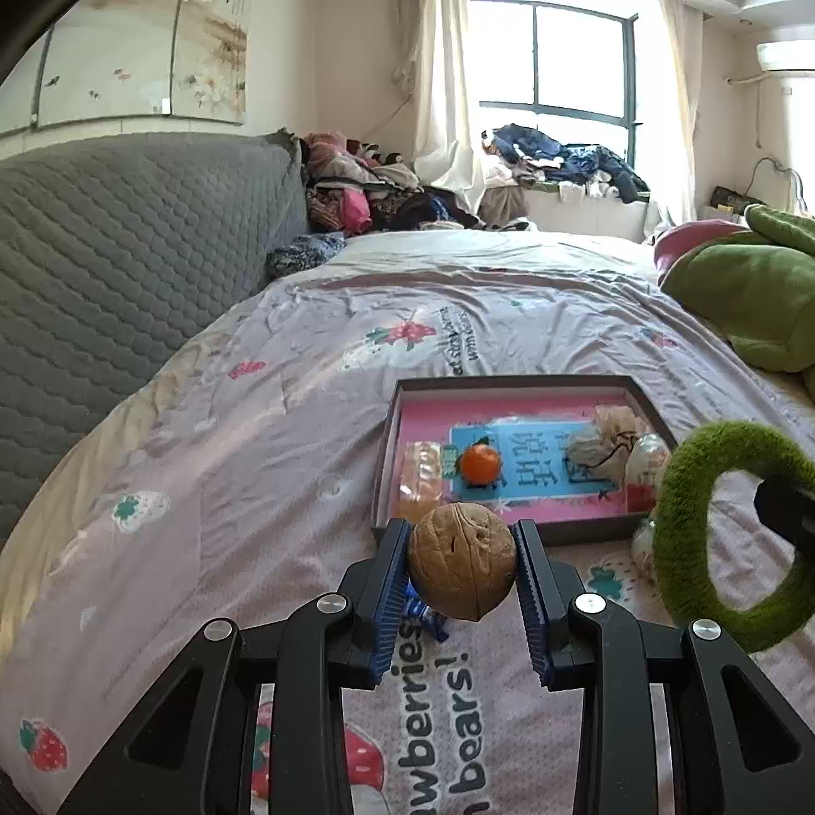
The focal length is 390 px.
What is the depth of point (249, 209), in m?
0.989
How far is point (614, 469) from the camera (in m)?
0.357
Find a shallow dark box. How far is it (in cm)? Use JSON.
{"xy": [514, 384], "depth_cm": 48.0}
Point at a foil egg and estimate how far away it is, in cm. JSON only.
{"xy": [646, 464], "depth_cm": 30.8}
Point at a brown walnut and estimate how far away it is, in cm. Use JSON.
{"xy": [461, 563], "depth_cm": 9.7}
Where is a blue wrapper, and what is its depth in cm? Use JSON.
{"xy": [425, 618], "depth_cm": 24.0}
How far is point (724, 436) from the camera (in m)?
0.096
